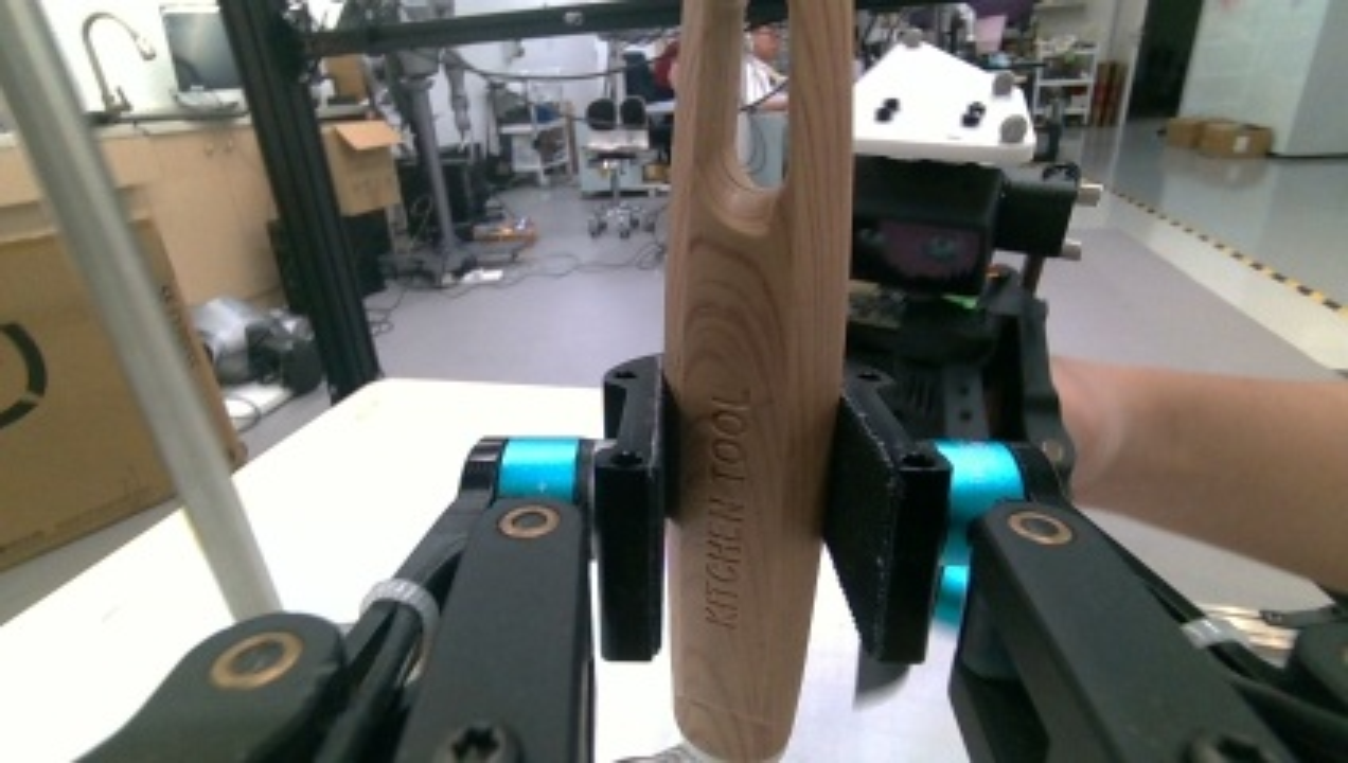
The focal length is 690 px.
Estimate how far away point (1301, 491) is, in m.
0.26
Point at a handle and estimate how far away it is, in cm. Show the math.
Pixel: (755, 294)
Opposite edges: (666, 374), (841, 382)
Size in pixels = sqrt((841 - 666)^2 + (382 - 374)^2) = 175 px
Actual size ≈ 2.3 cm
Depth = focal length * actual size / size in pixels = 690 * 2.3 / 175 = 9.1 cm
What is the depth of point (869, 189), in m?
0.18
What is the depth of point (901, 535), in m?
0.08
